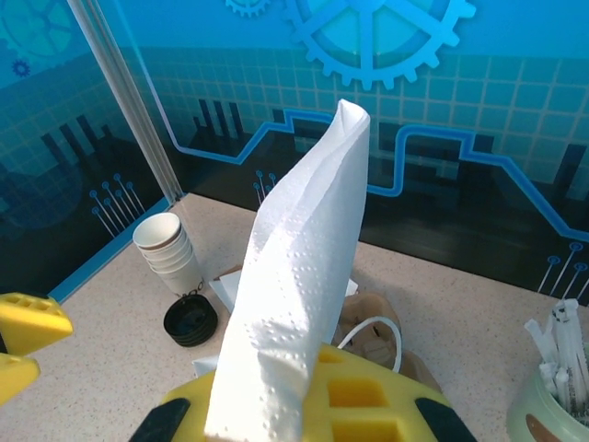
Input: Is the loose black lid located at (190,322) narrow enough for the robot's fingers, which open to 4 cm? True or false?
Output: false
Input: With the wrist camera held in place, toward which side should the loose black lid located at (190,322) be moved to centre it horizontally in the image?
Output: right
